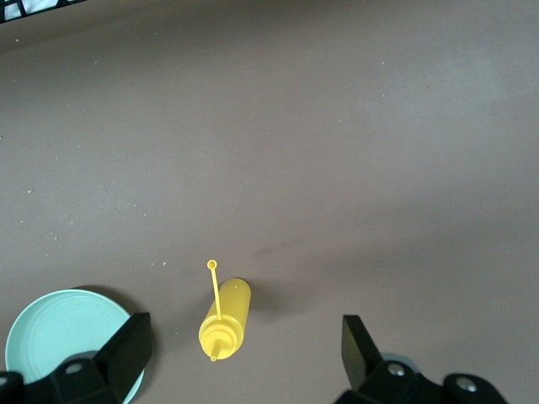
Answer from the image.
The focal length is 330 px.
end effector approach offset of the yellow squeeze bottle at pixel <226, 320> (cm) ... 17.1
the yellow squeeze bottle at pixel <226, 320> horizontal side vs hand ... left
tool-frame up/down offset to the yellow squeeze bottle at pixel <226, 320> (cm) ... 8.4 down
